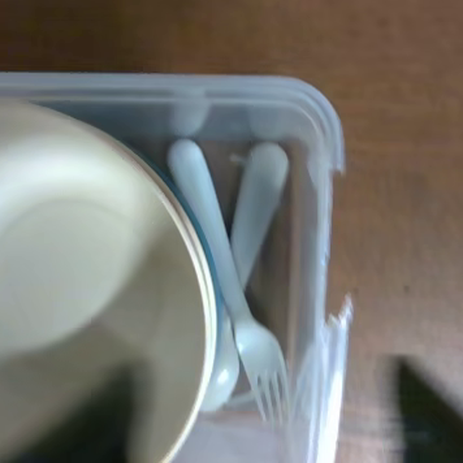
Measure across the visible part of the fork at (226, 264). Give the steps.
Real size: about 17.4 cm
Edges: (181, 139), (284, 420)
Size in pixels = sqrt((284 - 181)^2 + (420 - 139)^2) = 299 px
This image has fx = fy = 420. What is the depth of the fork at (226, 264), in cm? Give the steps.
Depth = focal length * real size / size in pixels = 420 * 17.4 / 299 = 24.4 cm
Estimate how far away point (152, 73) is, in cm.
23.7
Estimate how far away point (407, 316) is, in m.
0.239
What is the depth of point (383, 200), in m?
0.234
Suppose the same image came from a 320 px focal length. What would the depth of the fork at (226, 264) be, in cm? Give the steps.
Depth = focal length * real size / size in pixels = 320 * 17.4 / 299 = 18.6 cm
